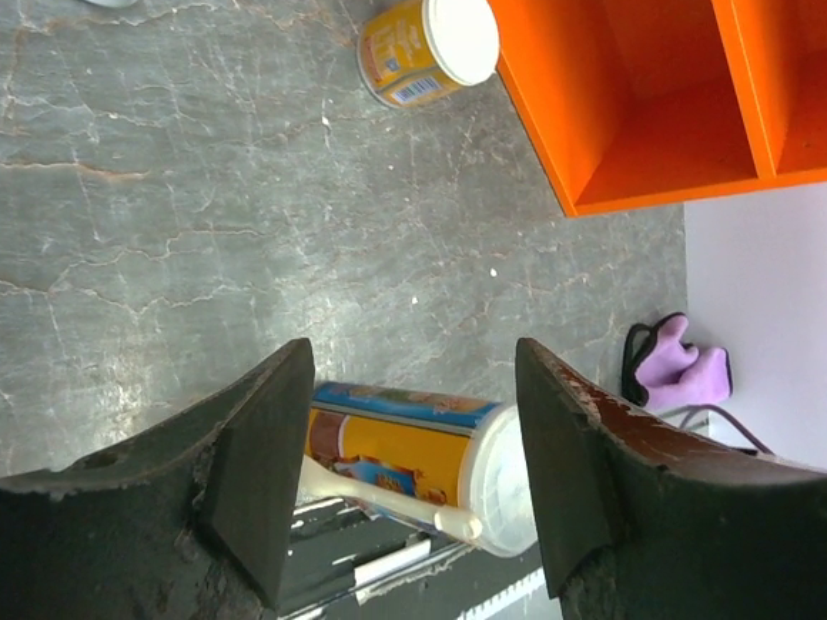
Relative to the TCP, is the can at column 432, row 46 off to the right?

Yes

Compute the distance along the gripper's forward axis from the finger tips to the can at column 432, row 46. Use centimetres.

The approach-axis offset between the TCP and the can at column 432, row 46 is 23.9 centimetres.

